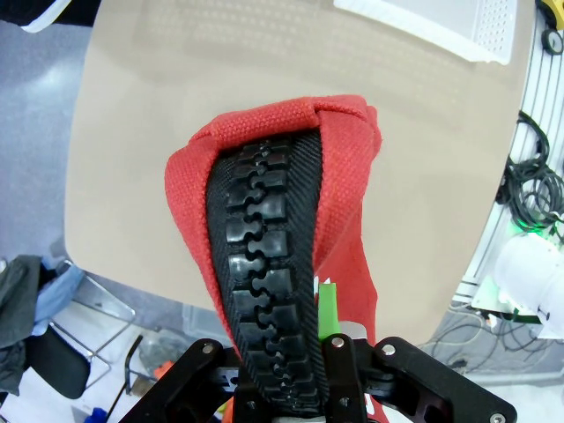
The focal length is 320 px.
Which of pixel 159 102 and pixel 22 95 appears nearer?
pixel 159 102

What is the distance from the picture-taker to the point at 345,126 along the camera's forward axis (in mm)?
79

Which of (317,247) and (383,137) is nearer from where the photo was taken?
(317,247)

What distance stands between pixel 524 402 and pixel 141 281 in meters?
2.233

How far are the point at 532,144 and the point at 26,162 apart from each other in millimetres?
2033

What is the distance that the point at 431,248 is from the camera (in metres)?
0.412

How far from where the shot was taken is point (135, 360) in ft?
5.111

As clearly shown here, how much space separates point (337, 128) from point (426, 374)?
0.078 m

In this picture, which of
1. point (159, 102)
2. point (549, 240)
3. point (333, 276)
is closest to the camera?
point (333, 276)

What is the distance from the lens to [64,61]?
1145mm

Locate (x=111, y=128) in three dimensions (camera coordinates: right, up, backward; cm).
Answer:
(-22.3, 11.6, -36.7)

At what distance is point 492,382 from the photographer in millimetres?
1571

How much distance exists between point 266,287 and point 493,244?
2.154 ft

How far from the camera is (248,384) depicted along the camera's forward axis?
8.4 cm

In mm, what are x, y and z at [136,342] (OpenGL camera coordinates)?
(-802, -690, -1539)

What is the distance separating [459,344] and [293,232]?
1895 millimetres

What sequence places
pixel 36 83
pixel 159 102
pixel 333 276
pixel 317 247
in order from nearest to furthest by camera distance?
pixel 317 247 < pixel 333 276 < pixel 159 102 < pixel 36 83

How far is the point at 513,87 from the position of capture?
33.9 centimetres

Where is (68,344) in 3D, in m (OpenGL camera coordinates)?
(-1.010, -0.602, -1.187)

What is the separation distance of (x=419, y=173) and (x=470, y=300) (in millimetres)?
393

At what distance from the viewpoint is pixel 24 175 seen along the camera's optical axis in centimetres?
131.9

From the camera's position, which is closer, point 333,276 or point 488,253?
point 333,276

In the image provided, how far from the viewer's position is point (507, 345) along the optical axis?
152.2cm
